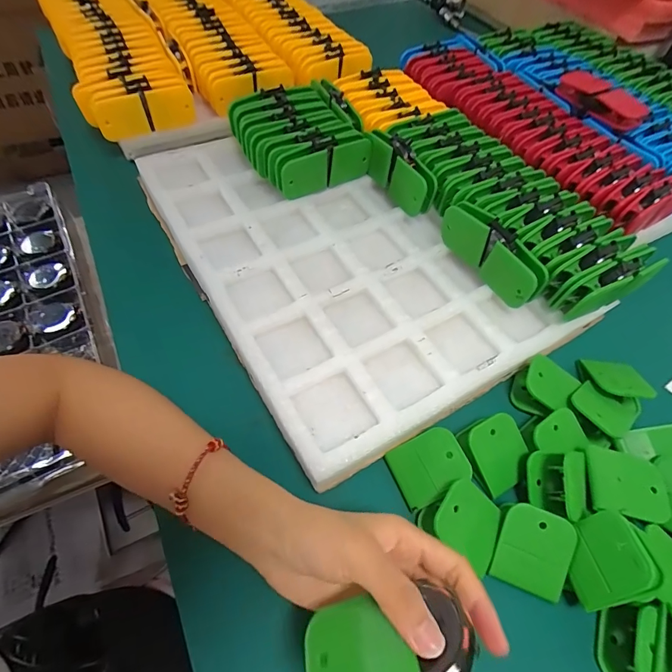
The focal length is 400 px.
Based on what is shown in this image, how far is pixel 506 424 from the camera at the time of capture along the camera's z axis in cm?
32.6

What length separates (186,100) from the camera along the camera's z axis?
1.628ft

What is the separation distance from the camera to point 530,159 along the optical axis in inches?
18.43

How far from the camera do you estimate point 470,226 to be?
38.7cm

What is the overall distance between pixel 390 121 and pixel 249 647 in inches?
20.24

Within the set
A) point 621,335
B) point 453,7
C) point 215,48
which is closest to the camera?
point 621,335

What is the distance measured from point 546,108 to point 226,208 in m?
0.424

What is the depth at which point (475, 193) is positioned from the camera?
41.4cm

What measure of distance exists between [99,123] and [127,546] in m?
0.594

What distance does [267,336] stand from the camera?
35.8cm

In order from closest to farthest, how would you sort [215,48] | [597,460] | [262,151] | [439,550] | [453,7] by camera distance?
[439,550] < [597,460] < [262,151] < [215,48] < [453,7]

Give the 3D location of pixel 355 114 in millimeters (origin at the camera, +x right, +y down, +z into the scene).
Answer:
(24, -272, 496)

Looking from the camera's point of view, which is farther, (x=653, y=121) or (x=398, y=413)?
(x=653, y=121)

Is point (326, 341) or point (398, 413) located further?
point (326, 341)

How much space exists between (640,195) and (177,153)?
0.523 meters

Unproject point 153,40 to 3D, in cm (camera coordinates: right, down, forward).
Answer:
(-24.2, -39.2, 53.5)

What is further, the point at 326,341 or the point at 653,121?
the point at 653,121

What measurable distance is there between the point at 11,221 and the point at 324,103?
43.9 centimetres

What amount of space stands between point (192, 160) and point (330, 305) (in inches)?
10.56

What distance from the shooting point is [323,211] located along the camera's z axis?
45.8 centimetres

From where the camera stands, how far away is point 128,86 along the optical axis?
1.573 ft

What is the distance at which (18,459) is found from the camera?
0.380 metres

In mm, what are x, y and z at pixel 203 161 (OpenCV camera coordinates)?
(-160, -211, 487)
